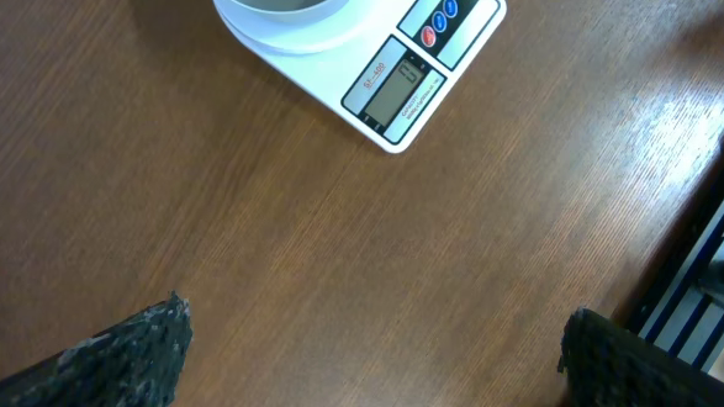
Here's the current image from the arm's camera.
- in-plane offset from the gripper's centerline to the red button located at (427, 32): 1.4 inches to the right, then 1.7 inches up.
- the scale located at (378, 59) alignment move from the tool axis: 0.1 inches to the left, then 0.9 inches up.
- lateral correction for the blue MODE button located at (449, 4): Right.
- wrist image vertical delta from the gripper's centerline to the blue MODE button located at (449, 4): 2.4 inches up.
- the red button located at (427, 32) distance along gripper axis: 10.2 inches.
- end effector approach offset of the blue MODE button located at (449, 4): 10.7 inches.
